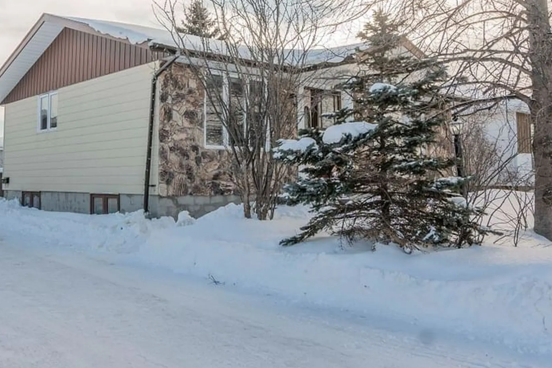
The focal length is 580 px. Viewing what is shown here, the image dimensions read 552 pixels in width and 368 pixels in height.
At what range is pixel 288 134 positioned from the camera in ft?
31.6

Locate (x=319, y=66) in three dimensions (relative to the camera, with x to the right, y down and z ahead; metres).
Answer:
(0.66, -1.96, 9.51)

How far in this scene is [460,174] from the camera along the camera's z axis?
849 centimetres

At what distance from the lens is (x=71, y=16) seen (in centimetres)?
1473

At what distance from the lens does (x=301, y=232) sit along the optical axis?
7441mm

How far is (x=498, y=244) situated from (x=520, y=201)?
1592 mm

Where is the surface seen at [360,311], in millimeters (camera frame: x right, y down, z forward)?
(754, 1191, 5842)

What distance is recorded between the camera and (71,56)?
1543 centimetres

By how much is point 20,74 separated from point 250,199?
40.7ft

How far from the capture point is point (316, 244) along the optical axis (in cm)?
729

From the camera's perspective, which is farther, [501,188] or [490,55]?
[501,188]

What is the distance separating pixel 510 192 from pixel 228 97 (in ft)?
14.5

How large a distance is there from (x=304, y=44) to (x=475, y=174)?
11.0 ft

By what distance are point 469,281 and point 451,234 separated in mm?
1215

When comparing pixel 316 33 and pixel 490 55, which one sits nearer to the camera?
pixel 490 55

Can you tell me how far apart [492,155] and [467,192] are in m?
3.81

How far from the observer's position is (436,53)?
7.27m

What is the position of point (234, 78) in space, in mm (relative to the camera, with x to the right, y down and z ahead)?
(-883, -2150, 11432)

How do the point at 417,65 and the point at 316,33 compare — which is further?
the point at 316,33

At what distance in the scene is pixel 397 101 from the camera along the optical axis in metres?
6.75

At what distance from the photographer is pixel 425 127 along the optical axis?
22.0 ft
